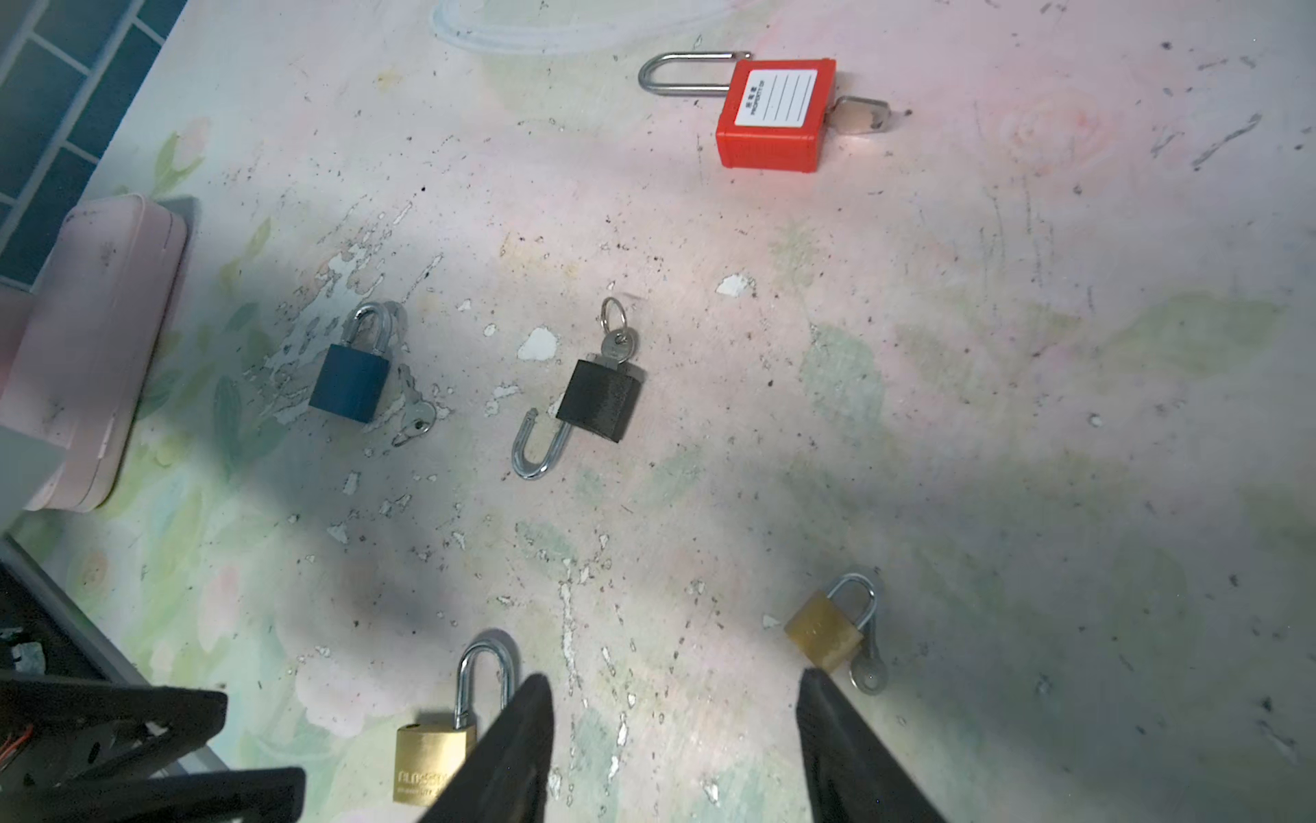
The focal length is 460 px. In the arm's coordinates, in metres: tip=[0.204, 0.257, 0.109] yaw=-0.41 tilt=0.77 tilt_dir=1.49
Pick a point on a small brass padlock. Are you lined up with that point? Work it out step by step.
Small brass padlock: pixel (820, 627)
Spot straight below the gripper: (737, 628)
Gap right in the picture ~ 0.032 m
Gap up in the picture ~ 0.002 m
Picture right, in the arm's axes = (cos(yaw), sin(yaw)) = (cos(-0.41), sin(-0.41)) = (0.917, -0.399)
Picture up, in the arm's axes = (-sin(yaw), cos(yaw)) = (0.399, 0.917)
Move = gap right * picture right + gap up * picture up = 0.032 * (0.917, -0.399) + 0.002 * (0.399, 0.917) = (0.030, -0.011) m
New position = tip + move = (0.204, 0.257) + (0.030, -0.011) = (0.234, 0.246) m
Distance to move = sqrt(0.030**2 + (-0.011)**2) = 0.032 m
Lined up (within 0.02 m)? 0.032 >= 0.02, so no
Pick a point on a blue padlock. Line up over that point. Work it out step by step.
Blue padlock: pixel (354, 372)
Spot straight below the gripper: (737, 628)
Gap right in the picture ~ -0.198 m
Gap up in the picture ~ 0.118 m
Picture right, in the arm's axes = (cos(yaw), sin(yaw)) = (cos(-0.41), sin(-0.41)) = (0.917, -0.399)
Picture up, in the arm's axes = (-sin(yaw), cos(yaw)) = (0.399, 0.917)
Move = gap right * picture right + gap up * picture up = -0.198 * (0.917, -0.399) + 0.118 * (0.399, 0.917) = (-0.134, 0.187) m
New position = tip + move = (0.204, 0.257) + (-0.134, 0.187) = (0.070, 0.444) m
Distance to move = sqrt((-0.134)**2 + 0.187**2) = 0.230 m
Already lined up (within 0.02 m)? 0.230 >= 0.02, so no
